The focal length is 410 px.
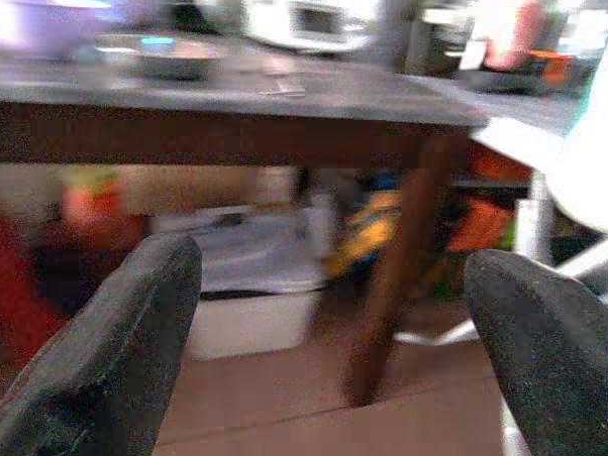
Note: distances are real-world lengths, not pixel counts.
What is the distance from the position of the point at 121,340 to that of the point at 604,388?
0.073m

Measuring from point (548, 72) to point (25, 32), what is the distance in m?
0.922

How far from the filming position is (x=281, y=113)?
47.4cm

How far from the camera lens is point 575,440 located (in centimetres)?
6.5

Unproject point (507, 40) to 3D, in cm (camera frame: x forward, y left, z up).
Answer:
(82.3, -41.2, 37.9)

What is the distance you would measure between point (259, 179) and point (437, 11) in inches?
22.52

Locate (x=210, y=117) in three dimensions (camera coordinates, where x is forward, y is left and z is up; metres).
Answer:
(0.464, 0.105, 0.124)

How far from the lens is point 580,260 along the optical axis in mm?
662

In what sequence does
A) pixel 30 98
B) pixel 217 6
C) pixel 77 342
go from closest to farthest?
pixel 77 342, pixel 30 98, pixel 217 6

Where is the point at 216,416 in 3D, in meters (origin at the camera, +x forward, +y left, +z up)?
(0.868, 0.185, -0.400)

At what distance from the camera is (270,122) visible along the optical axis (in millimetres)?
488

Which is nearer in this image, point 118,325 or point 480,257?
point 118,325

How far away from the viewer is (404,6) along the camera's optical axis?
1026 millimetres

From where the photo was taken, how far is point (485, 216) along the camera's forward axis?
1088 mm

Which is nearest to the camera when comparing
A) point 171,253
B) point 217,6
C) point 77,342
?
point 77,342

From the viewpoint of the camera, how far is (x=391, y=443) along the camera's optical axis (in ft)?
2.840

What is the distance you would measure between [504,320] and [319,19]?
0.855 m

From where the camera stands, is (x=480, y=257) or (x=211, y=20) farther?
(x=211, y=20)

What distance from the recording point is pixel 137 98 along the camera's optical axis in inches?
16.60

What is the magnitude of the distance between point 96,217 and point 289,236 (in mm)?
455

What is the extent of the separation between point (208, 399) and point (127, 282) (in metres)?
0.918

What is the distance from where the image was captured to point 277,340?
1.004 meters

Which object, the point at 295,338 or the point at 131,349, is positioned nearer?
the point at 131,349
